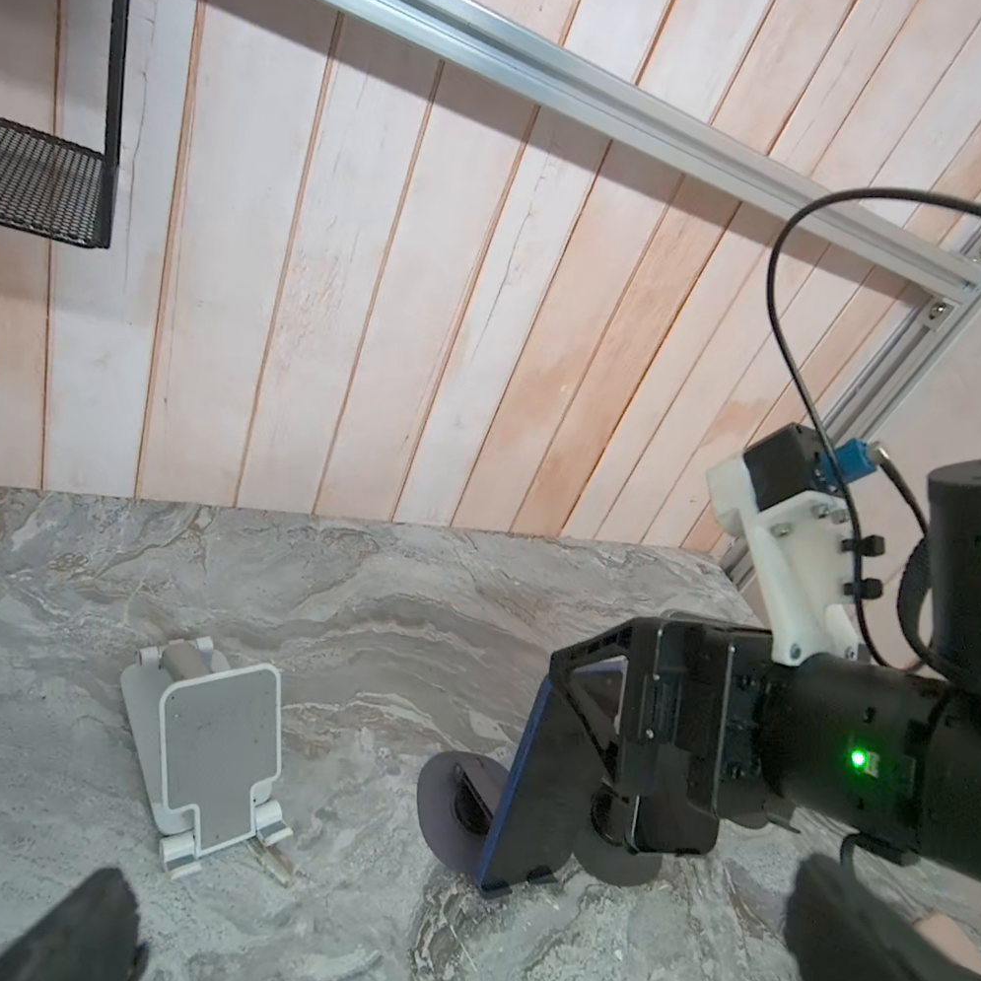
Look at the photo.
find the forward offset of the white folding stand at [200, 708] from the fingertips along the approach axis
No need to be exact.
Still 21 cm.

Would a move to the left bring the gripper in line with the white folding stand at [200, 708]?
Yes

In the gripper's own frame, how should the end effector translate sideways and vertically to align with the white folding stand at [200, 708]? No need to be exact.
Move the gripper 13 cm to the left and 15 cm down.

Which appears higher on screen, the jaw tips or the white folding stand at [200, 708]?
The white folding stand at [200, 708] is higher in the shot.

